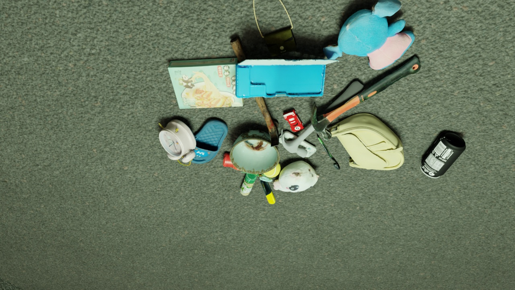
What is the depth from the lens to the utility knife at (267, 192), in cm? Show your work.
Edges: (260, 178), (271, 204)
Real span parallel to the image plane ≈ 10.4 cm
Span in pixels = √((271 − 260)² + (204 − 178)²) = 28 px
Focal length ≈ 370 px
Depth = focal length × real span ÷ span in pixels = 370 × 10.4 ÷ 28 = 137.4 cm
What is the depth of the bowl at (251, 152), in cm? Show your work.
Edges: (229, 152), (278, 152)
Real span parallel to the image plane ≈ 15.9 cm
Span in pixels = 278 − 229 = 49 px
Depth = focal length × real span ÷ span in pixels = 370 × 15.9 ÷ 49 = 120.1 cm
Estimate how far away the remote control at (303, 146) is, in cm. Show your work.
Edges: (279, 135), (313, 154)
Real span parallel to the image plane ≈ 12.6 cm
Span in pixels = √((313 − 279)² + (154 − 135)²) = 39 px
Depth = focal length × real span ÷ span in pixels = 370 × 12.6 ÷ 39 = 119.5 cm
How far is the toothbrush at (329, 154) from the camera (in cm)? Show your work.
Edges: (316, 134), (339, 169)
Real span parallel to the image plane ≈ 14.0 cm
Span in pixels = √((339 − 316)² + (169 − 134)²) = 42 px
Depth = focal length × real span ÷ span in pixels = 370 × 14.0 ÷ 42 = 123.3 cm
